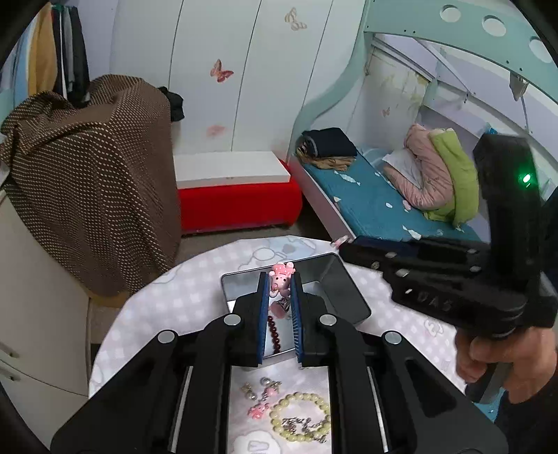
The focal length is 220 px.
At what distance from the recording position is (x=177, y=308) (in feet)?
0.760

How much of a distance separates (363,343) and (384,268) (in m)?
0.071

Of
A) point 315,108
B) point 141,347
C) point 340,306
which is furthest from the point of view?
point 315,108

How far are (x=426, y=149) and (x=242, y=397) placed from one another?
141.0cm

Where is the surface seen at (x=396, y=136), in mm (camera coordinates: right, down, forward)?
(1013, -762, 1539)

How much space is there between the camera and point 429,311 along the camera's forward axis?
0.081 metres

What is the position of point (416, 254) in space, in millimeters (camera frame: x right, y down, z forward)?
(110, 23, 146)

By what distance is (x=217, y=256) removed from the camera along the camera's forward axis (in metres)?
0.304

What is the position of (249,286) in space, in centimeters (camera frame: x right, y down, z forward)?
(-3.4, 7.1, 24.1)

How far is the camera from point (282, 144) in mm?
1330

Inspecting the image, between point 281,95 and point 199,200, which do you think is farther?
point 281,95

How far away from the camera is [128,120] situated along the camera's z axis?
1.286 ft

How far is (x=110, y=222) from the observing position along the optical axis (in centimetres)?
41.7

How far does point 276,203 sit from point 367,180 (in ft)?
1.875

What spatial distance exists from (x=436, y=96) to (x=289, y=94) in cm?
135.6

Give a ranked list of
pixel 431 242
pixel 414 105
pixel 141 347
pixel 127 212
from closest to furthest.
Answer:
pixel 431 242 < pixel 141 347 < pixel 127 212 < pixel 414 105

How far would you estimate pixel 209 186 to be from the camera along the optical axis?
1009mm

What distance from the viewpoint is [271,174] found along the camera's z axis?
110.9cm

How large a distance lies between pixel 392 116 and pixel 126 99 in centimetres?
173.3

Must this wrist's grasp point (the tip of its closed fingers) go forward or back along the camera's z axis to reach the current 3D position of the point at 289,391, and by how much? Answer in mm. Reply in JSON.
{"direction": "forward", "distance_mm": 55}

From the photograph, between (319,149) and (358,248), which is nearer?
(358,248)

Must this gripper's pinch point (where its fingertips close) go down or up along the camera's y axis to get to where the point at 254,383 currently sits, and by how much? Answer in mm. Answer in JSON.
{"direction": "down", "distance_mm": 139}

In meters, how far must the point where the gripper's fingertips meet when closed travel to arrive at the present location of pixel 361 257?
0.065

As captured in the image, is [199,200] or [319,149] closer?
[199,200]

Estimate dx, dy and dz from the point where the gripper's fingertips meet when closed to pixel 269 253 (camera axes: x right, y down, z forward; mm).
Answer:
(-16, 9, 197)

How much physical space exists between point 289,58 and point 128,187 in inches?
41.93

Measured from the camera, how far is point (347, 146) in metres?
1.178
